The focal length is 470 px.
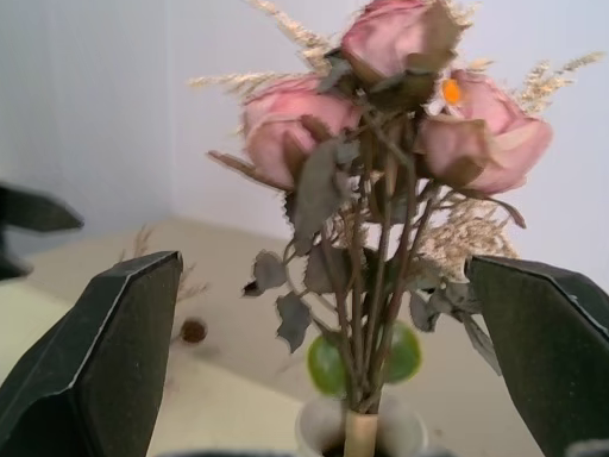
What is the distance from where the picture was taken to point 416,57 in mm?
150

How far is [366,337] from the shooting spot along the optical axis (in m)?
0.18

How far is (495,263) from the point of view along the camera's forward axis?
0.314 feet

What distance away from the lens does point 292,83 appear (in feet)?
0.54

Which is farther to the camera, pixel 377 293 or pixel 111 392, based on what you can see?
pixel 377 293

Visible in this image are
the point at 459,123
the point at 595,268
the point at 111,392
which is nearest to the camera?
the point at 111,392

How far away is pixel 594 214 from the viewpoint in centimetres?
60.5

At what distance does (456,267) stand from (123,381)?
155 mm

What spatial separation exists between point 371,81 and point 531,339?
10.0 cm

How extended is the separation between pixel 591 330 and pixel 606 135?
62.2 cm

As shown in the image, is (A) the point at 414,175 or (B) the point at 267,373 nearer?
(A) the point at 414,175

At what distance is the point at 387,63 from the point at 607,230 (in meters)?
0.57

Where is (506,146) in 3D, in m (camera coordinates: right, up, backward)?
(0.066, 0.027, -0.157)

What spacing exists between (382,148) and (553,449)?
10.7 centimetres

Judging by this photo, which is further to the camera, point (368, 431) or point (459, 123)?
point (368, 431)

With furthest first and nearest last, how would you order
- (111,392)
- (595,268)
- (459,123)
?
(595,268)
(459,123)
(111,392)

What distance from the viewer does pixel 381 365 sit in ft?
0.59

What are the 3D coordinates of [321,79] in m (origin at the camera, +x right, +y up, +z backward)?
(0.006, 0.051, -0.159)

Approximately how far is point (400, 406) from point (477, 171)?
0.10 meters

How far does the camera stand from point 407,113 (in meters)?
0.16

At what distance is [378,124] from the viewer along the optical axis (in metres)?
0.16

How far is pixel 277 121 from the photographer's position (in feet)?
0.53

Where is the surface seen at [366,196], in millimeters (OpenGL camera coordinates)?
(22, 11, -169)
